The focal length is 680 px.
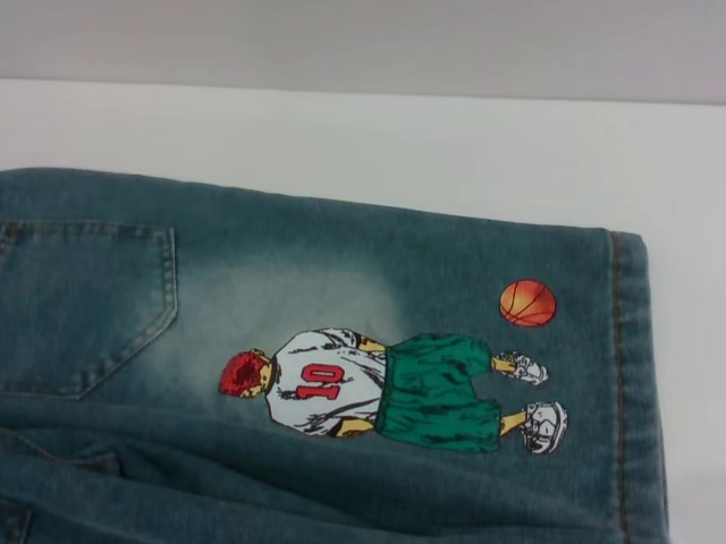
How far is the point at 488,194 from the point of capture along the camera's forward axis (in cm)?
40.0

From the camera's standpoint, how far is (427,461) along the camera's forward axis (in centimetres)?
29.8

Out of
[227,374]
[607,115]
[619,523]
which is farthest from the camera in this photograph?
[607,115]

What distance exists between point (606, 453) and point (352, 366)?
0.121m

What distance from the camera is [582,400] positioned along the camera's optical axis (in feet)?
1.011

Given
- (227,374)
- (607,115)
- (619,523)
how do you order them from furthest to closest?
(607,115)
(227,374)
(619,523)

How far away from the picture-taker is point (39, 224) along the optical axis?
16.60 inches

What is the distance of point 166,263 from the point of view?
0.393 m

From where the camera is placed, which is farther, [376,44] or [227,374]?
[376,44]

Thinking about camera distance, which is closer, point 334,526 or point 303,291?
point 334,526

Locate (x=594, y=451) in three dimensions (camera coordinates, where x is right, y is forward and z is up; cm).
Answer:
(9.5, 29.3, -7.5)

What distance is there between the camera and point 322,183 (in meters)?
0.425

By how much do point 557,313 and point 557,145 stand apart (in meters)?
0.127

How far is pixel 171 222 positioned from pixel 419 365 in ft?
0.588

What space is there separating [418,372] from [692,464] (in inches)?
4.83

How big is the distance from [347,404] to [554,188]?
0.175 m

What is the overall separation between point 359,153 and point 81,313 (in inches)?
7.46

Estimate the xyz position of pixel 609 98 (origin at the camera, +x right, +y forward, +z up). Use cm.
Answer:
(14.9, 43.2, 11.0)

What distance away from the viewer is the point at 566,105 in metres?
0.437

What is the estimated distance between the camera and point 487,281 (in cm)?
35.5

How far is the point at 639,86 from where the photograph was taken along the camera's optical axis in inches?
16.55

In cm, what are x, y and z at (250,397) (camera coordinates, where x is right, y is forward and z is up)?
(-5.9, 33.5, -6.0)

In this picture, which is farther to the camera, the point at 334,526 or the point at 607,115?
the point at 607,115
